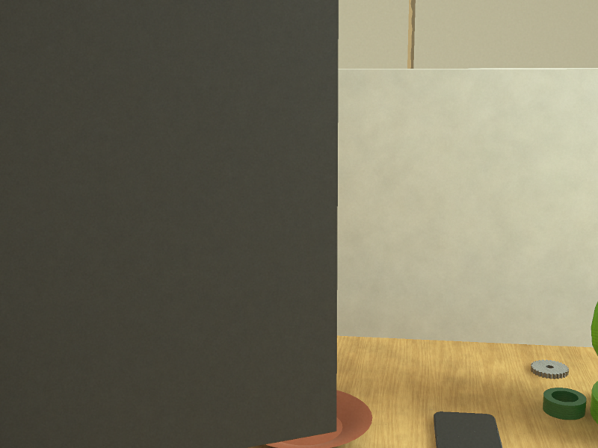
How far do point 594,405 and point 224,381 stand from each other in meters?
0.55

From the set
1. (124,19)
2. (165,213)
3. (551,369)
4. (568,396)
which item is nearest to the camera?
(124,19)

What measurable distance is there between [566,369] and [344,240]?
1.712 ft

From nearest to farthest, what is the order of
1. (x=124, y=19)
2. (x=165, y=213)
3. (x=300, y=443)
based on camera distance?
(x=124, y=19) → (x=165, y=213) → (x=300, y=443)

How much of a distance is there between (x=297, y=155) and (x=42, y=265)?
0.624 ft

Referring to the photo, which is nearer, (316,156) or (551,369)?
(316,156)

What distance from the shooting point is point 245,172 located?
0.56m

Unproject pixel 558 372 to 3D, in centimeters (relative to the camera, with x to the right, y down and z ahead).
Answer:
(35.3, 20.2, 107.4)

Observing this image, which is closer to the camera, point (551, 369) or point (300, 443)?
point (300, 443)

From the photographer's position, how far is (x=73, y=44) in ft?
1.64

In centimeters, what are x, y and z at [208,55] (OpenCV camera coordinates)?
(-6.0, -11.3, 52.9)

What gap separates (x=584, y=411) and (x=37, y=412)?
68.1cm

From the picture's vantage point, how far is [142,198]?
53.5 centimetres

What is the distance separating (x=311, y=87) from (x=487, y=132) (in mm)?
909

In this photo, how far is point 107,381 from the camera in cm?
55.5

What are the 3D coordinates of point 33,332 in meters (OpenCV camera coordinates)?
(-0.178, 0.073, 0.530)

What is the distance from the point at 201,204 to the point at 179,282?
2.26 inches

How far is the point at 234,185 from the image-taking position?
0.56 meters

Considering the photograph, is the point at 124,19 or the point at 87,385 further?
the point at 87,385

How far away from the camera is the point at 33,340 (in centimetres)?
53.1

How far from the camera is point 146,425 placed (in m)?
0.57

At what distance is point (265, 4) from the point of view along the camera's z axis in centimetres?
53.4

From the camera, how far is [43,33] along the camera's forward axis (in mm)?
492
